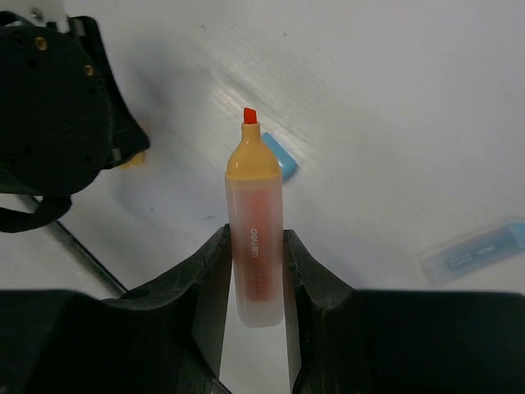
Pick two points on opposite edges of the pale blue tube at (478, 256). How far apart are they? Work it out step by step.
Real size: about 2.4 cm
Opposite edges: (471, 238), (482, 267)
Size in the image = sqrt((482 - 471)^2 + (267 - 238)^2) = 31 px
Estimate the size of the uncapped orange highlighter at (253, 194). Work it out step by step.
Real size: about 10.0 cm
Opposite edges: (252, 109), (256, 326)
Size in the image = sqrt((256 - 252)^2 + (326 - 109)^2) = 217 px
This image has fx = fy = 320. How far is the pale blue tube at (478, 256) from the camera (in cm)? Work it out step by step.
Distance from the camera = focal length * real size / size in the image = 320 * 2.4 / 31 = 24.8 cm
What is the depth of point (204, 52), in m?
0.30
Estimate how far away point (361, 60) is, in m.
0.28
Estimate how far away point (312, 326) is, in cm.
4.5
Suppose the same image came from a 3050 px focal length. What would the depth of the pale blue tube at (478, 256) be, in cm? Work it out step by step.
Distance from the camera = focal length * real size / size in the image = 3050 * 2.4 / 31 = 236.1 cm
